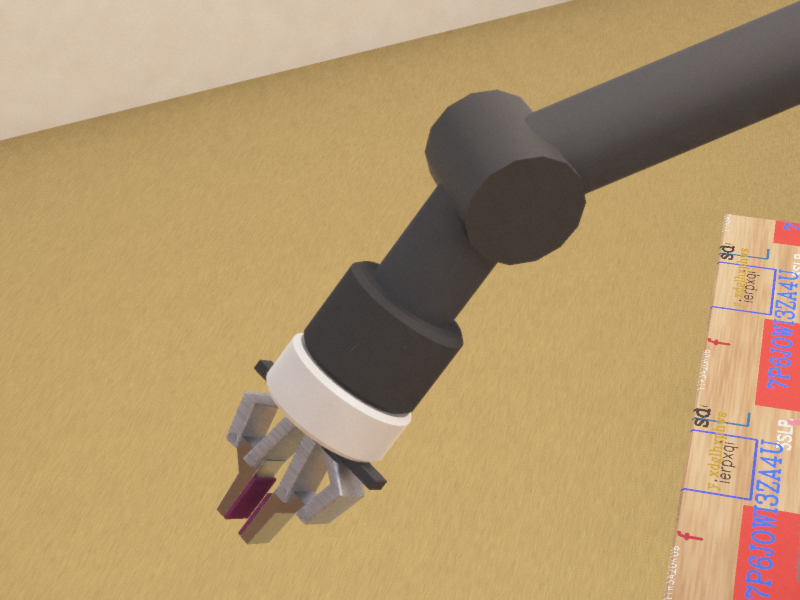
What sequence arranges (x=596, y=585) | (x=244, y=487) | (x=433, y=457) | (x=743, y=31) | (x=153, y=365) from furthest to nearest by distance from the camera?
(x=153, y=365) > (x=433, y=457) > (x=596, y=585) > (x=244, y=487) > (x=743, y=31)

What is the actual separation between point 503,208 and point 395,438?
123mm

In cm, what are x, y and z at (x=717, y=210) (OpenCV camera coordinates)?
(56.1, -15.8, 279.5)

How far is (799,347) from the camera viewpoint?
117.9 cm

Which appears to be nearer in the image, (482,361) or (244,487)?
(244,487)

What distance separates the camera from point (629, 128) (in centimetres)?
67.9

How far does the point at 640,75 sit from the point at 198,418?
68.58 inches

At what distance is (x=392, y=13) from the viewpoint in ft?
10.705

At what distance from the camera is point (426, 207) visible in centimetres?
70.0

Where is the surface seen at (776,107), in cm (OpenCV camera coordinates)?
(16.4, -8.4, 68.9)

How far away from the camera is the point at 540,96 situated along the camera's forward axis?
3125 mm

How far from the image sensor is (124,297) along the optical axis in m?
2.603

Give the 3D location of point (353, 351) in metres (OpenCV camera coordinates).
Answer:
(-0.020, 0.023, 0.695)

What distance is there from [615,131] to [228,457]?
5.492 feet

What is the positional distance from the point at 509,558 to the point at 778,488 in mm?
1095

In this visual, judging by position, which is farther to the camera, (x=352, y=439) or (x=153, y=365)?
(x=153, y=365)

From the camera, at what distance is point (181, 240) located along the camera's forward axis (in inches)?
107.64

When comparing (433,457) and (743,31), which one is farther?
(433,457)

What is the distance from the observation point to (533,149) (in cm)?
66.7

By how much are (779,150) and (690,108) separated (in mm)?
2358

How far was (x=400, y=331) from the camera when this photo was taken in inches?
27.13

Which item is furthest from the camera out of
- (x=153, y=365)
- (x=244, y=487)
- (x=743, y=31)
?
(x=153, y=365)

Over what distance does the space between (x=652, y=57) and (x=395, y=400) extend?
2.655 meters
